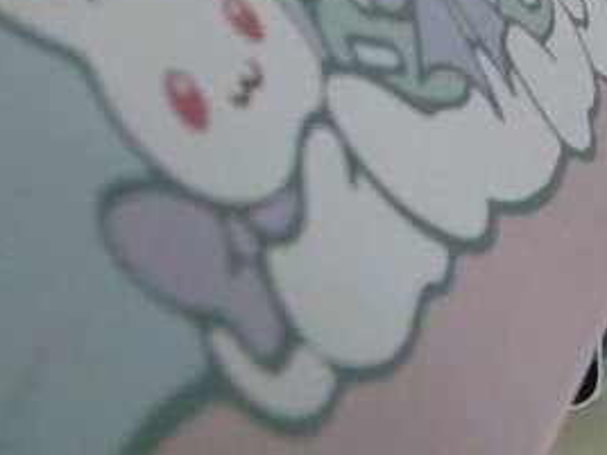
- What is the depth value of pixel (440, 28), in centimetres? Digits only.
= 8.1
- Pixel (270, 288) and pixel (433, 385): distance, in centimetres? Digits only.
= 1.7
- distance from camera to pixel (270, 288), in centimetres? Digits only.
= 6.1
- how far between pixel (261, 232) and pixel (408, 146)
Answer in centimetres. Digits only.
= 1.8
